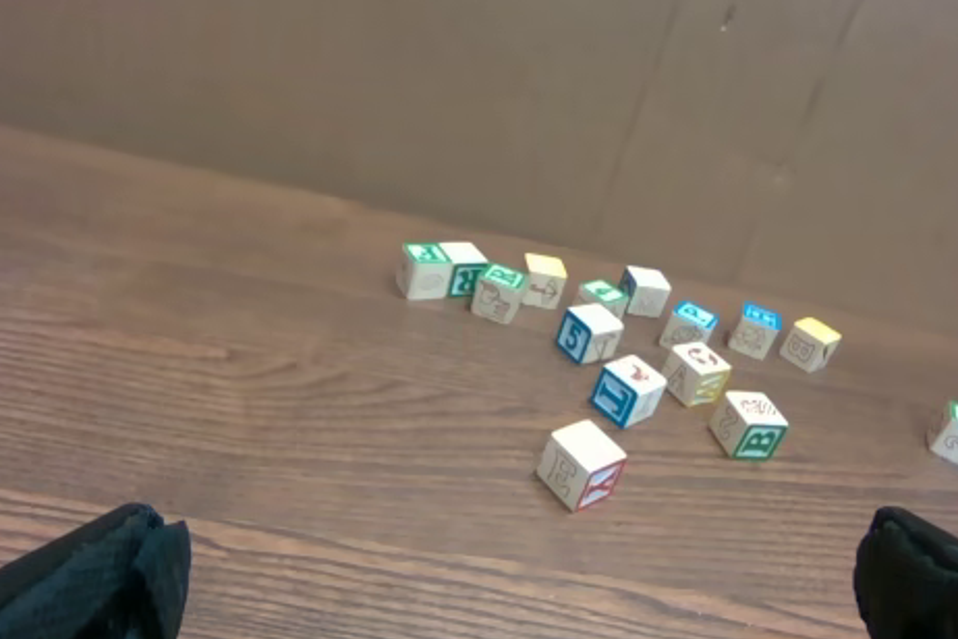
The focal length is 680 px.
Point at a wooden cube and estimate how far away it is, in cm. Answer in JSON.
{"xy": [589, 332], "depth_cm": 45.7}
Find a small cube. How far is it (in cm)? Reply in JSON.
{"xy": [581, 467], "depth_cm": 33.5}
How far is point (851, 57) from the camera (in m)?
0.564
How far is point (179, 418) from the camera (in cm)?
33.7
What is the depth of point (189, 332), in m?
0.397
